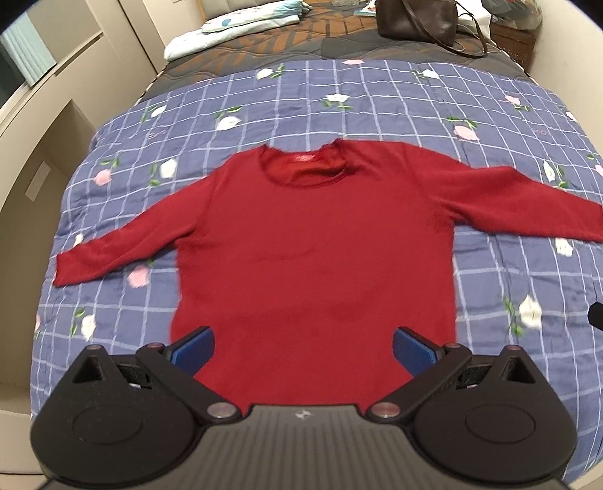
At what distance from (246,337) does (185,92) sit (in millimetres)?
680

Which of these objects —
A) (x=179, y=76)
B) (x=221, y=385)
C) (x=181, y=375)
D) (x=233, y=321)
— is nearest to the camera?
(x=181, y=375)

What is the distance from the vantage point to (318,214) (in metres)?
0.427

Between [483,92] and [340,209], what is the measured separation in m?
0.532

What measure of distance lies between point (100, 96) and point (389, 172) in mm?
1500

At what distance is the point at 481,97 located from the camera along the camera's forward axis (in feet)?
1.616

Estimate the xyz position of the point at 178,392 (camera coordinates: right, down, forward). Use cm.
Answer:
(-3.4, 3.5, 6.5)

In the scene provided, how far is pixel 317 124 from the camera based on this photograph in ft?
1.648

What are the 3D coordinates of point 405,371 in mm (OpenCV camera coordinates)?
(125, 136, 313)

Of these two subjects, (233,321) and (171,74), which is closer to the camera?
(233,321)

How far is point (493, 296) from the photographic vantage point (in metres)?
0.337

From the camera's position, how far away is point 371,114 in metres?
0.495

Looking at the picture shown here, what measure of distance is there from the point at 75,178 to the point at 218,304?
57.7 cm

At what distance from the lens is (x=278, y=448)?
0.157 feet

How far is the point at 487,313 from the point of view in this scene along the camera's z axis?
12.97 inches

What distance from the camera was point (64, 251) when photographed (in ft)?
1.618

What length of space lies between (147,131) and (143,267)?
1.278 feet

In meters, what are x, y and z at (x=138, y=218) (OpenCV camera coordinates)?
(-0.335, -0.088, 0.490)

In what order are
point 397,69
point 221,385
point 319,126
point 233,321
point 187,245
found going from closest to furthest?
point 221,385
point 233,321
point 187,245
point 319,126
point 397,69

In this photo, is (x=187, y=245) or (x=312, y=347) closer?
(x=312, y=347)

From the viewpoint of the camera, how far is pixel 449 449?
0.140ft

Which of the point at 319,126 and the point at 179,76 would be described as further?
the point at 179,76

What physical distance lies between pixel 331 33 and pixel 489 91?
1.992 ft
